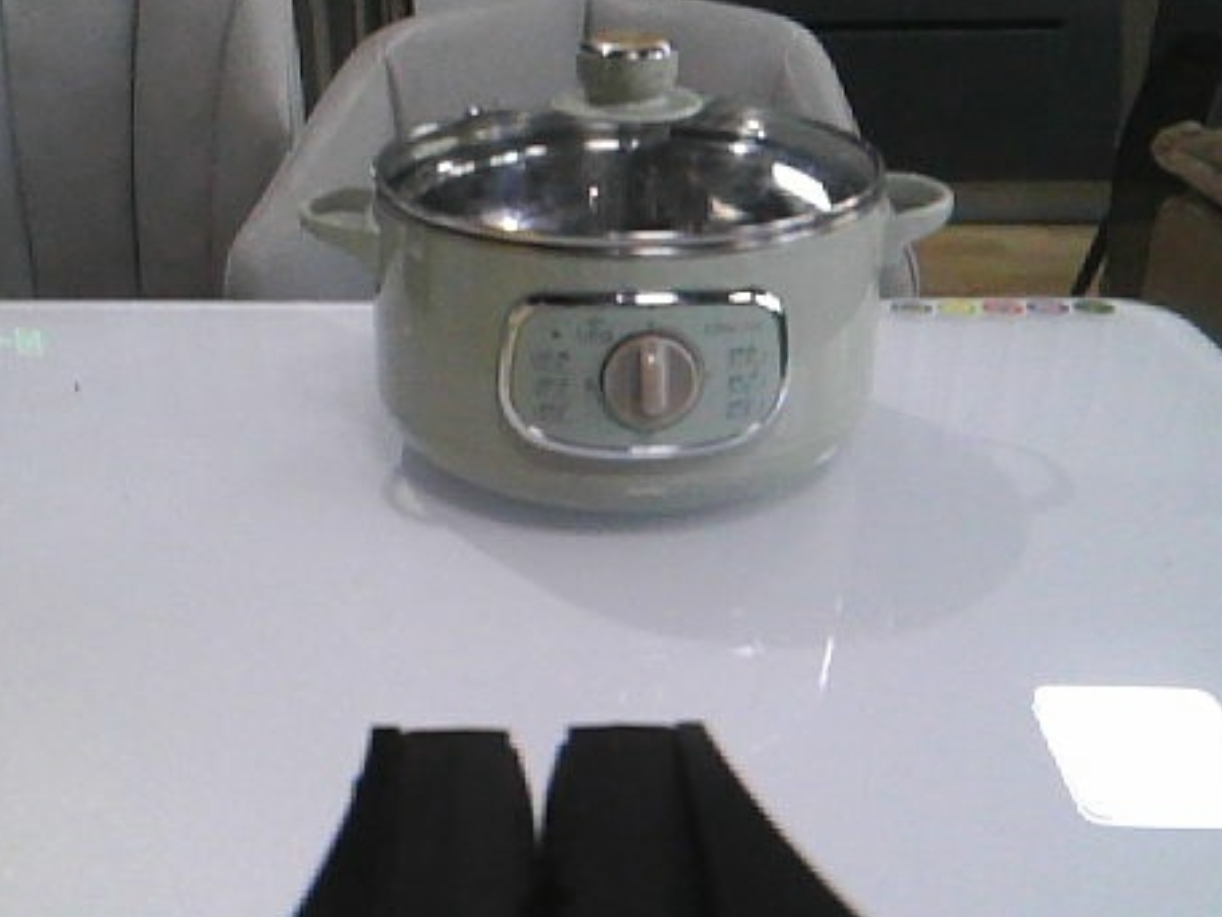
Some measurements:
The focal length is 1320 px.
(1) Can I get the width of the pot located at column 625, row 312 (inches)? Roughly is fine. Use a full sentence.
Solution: The pot located at column 625, row 312 measures 10 inches across.
